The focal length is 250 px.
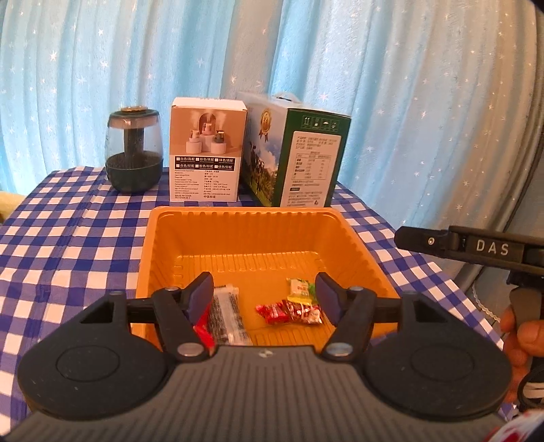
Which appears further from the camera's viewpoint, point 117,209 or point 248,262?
point 117,209

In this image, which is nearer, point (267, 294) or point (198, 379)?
point (198, 379)

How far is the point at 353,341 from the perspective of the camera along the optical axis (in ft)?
0.203

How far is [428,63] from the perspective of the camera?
57.6cm

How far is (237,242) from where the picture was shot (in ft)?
1.160

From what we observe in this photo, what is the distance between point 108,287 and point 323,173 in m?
0.382

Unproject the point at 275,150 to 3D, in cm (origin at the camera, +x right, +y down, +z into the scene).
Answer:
(1.7, -10.6, 40.3)

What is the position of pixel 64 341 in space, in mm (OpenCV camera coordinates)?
(-59, 37, 50)

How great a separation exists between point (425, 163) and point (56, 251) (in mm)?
1031

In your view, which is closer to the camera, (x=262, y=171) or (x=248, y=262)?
(x=248, y=262)

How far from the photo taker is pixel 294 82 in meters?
0.627

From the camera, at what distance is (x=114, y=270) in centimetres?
29.0

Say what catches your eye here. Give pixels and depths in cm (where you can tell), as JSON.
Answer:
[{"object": "printed label", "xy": [306, 159], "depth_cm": 40.9}, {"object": "blue-and-white checked tablecloth", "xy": [68, 238], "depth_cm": 31.2}, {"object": "red wrapper", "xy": [203, 333]}, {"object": "red-and-white candy packet", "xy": [292, 311], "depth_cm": 27.8}, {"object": "dark glass humidifier", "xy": [134, 155]}, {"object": "yellow-green wrapped sweet", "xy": [299, 289], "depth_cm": 31.0}]

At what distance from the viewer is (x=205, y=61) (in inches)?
23.24

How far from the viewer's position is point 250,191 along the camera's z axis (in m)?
0.517

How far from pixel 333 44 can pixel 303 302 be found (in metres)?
0.645

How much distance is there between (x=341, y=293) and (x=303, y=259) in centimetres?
28.3

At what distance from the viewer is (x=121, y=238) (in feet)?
1.134
